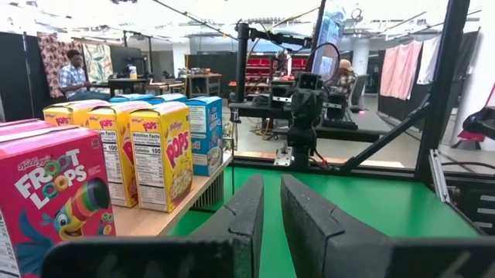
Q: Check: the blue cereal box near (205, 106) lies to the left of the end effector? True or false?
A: true
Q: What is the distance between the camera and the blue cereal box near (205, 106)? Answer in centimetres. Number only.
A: 36.7
